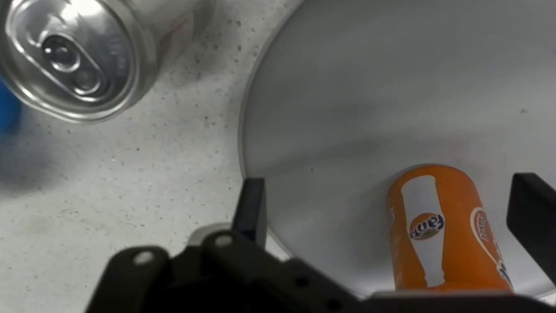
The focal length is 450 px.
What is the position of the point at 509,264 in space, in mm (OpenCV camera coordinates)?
(163, 76, 313)

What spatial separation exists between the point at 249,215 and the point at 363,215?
0.627ft

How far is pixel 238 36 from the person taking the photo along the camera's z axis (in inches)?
10.04

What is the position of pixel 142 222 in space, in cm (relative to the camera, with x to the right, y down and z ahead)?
(-10.0, 4.9, 34.2)

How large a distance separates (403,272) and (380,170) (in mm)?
77

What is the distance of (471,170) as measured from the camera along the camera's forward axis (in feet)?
0.914

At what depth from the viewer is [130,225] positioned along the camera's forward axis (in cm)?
34.5

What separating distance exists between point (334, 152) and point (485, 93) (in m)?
0.095

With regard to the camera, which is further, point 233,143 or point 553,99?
point 233,143

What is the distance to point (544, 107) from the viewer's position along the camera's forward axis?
0.251m

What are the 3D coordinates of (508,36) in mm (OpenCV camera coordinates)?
(123, -64, 233)

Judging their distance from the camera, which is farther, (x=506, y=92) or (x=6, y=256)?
(x=6, y=256)

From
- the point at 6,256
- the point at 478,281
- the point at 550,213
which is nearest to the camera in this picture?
the point at 550,213

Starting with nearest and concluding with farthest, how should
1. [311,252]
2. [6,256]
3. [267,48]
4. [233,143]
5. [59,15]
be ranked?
[59,15] → [267,48] → [233,143] → [311,252] → [6,256]

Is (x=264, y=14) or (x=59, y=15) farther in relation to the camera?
(x=264, y=14)

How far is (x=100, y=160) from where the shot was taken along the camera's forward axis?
1.035 feet

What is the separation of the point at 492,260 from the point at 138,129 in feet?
0.725

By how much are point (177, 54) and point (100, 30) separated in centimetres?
4.5

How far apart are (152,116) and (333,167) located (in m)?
0.120

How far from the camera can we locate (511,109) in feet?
0.833

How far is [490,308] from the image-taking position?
0.289ft

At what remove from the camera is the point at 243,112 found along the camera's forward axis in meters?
0.262

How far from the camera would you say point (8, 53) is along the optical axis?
16.0cm
